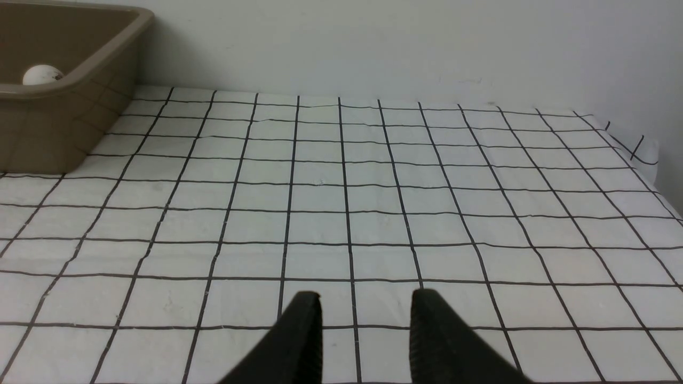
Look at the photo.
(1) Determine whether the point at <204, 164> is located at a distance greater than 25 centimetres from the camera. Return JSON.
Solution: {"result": true}
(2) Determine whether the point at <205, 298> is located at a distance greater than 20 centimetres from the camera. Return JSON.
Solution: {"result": true}
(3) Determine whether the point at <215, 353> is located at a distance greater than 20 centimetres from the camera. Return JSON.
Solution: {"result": true}
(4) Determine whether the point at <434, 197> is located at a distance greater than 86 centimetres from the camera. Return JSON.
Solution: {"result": false}
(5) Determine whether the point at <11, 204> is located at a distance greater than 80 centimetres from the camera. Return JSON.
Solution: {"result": false}
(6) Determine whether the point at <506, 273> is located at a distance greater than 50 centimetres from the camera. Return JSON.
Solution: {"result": false}
